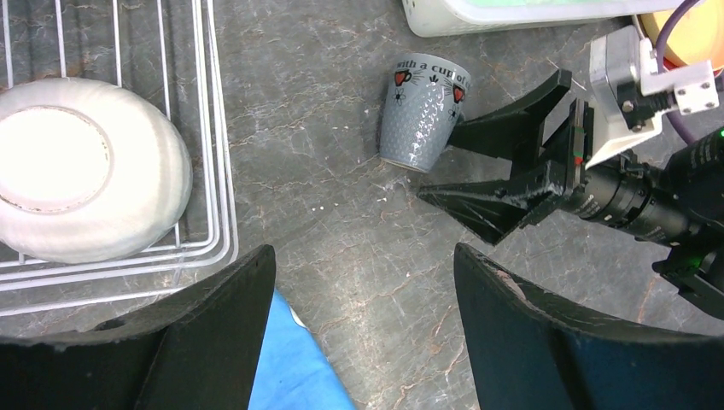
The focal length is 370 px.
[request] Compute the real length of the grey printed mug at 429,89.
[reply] 3.6 in.
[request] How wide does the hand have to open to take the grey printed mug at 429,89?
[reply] 2.4 in.
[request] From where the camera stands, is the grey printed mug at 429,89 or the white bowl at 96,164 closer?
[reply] The white bowl.
